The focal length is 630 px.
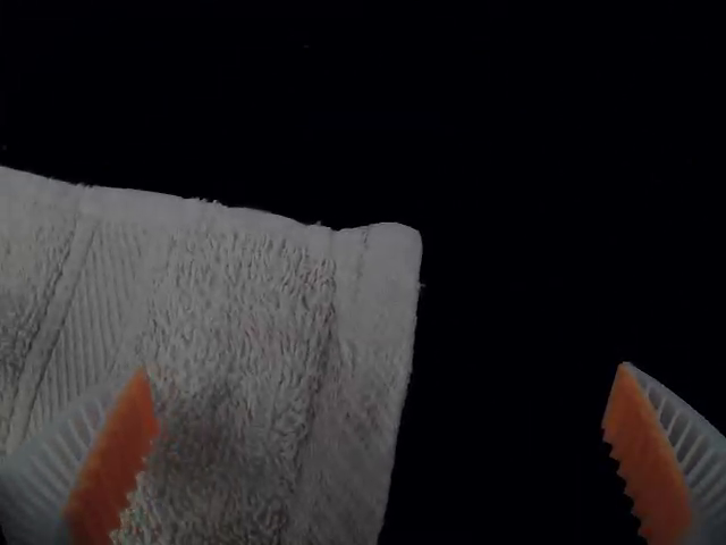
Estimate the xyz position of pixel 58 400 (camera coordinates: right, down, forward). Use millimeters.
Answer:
(-74, 27, 129)

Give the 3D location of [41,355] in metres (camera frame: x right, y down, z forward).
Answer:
(-0.081, 0.018, 0.133)

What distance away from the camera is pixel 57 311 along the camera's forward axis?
0.453 ft

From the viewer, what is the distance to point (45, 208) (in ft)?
0.485

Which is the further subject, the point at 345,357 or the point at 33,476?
the point at 345,357

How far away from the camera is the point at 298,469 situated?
124mm

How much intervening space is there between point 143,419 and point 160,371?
16mm

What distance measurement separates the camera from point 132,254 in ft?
0.465

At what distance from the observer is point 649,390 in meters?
0.107

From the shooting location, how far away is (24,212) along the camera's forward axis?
0.485ft

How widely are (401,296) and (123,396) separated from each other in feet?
0.202

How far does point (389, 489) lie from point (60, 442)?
66 millimetres

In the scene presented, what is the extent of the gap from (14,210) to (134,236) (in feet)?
0.145

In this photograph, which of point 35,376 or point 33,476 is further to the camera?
point 35,376

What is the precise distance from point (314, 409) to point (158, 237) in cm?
5.6

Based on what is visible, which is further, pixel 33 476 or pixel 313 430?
pixel 313 430

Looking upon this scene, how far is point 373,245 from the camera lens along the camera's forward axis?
136 mm

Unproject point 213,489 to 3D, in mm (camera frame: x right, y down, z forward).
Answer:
(-33, 43, 122)

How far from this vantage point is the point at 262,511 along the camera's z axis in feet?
0.396

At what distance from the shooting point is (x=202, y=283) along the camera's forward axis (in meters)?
0.138

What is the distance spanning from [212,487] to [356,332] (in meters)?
0.046
